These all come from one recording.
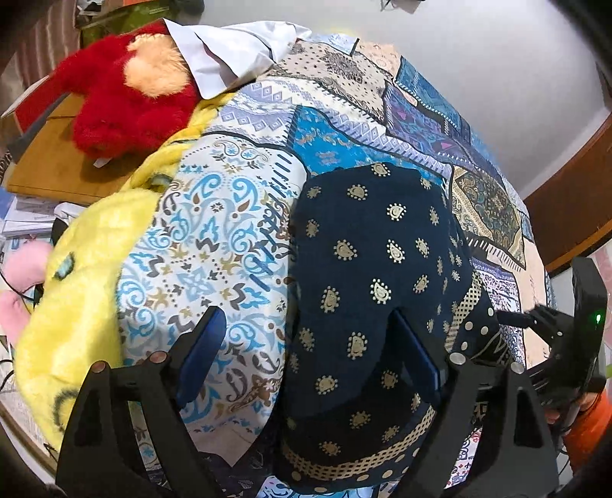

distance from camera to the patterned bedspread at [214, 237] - 5.5 inches.
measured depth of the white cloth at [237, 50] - 11.4 inches.
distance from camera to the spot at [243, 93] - 9.9 inches.
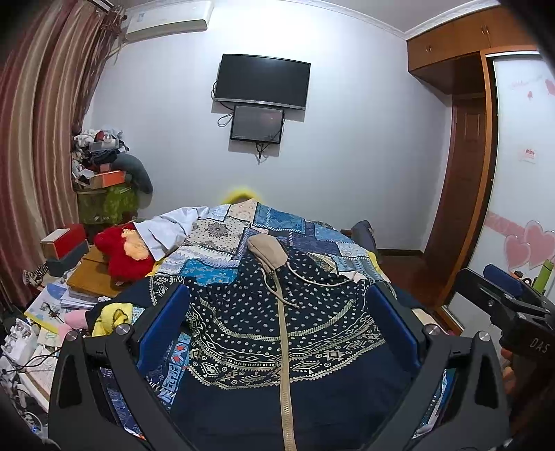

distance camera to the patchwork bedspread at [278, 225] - 41.2 inches.
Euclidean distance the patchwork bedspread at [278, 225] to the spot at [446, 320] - 55.4 inches.
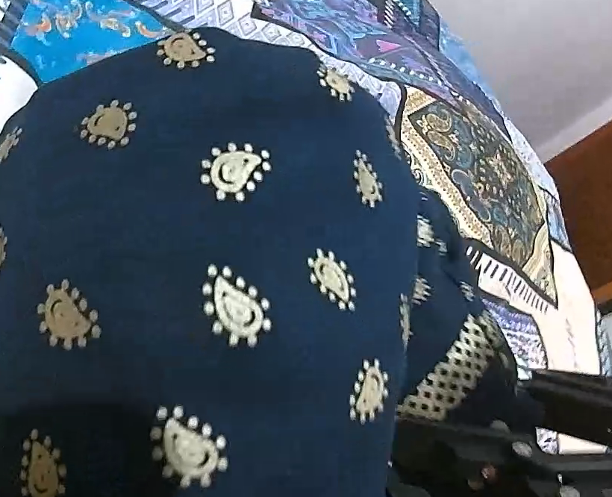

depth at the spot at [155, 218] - 2.8 inches.
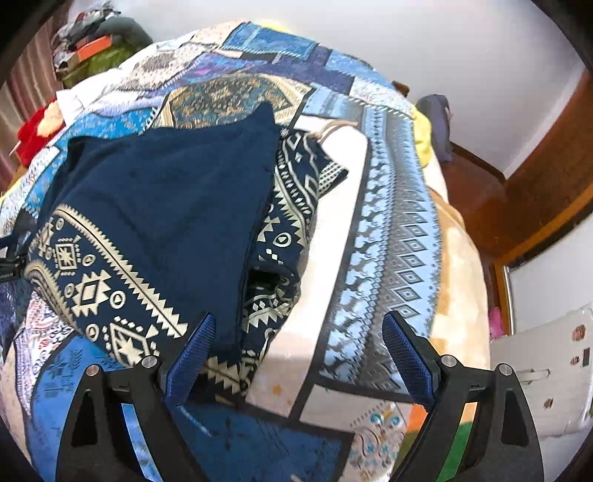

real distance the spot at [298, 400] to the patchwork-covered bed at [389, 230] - 6.0 inches.
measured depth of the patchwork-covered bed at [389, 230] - 7.4 inches.
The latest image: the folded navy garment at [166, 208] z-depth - 6.2 inches.
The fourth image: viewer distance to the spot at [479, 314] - 7.0 inches.
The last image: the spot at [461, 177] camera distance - 48.9 inches.
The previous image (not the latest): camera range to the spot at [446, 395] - 6.2 inches.
